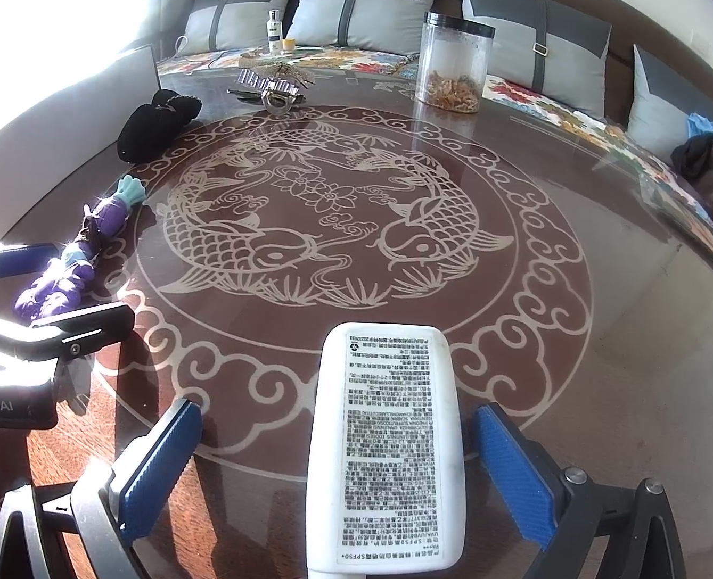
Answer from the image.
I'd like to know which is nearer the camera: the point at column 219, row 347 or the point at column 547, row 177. point at column 219, row 347
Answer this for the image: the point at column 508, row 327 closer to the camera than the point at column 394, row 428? No
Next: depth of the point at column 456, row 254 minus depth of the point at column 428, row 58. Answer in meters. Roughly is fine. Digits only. -0.14
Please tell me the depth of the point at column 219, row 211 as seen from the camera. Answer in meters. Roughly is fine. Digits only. 0.19
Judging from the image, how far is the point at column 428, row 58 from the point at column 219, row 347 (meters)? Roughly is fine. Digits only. 0.38
